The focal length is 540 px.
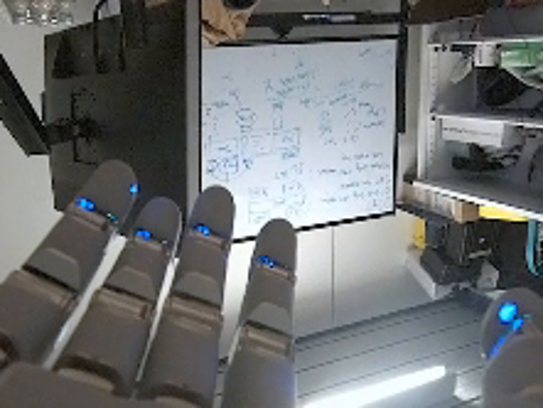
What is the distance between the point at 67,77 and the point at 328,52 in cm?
157.9

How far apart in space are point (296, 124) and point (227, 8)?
755 mm

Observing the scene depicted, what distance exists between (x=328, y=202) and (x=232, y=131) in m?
0.57

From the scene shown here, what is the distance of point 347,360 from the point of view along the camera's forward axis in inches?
109.23

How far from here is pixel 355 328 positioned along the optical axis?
307.4 cm

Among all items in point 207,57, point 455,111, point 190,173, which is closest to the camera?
point 190,173

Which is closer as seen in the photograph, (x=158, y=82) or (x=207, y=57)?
(x=158, y=82)

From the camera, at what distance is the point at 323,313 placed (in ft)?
9.81

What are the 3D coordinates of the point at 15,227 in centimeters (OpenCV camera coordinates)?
(-109.7, 10.3, 236.4)

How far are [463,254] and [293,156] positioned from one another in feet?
3.32

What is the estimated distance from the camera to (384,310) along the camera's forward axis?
3154 millimetres

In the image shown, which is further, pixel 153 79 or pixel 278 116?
pixel 278 116

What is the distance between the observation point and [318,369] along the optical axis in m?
2.70

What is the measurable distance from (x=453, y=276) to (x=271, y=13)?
1531 mm

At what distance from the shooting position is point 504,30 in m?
2.49

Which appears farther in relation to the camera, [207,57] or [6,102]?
[207,57]

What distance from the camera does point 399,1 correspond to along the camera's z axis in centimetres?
259.7

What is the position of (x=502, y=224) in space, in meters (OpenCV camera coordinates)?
(1.168, 0.107, 2.735)

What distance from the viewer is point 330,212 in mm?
2636

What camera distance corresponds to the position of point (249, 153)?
2.43 metres

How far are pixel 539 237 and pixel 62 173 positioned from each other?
2.14 metres

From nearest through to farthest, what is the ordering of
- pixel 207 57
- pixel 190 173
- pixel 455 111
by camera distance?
pixel 190 173 < pixel 207 57 < pixel 455 111

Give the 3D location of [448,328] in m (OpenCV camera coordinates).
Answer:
(1.016, 0.666, 3.049)
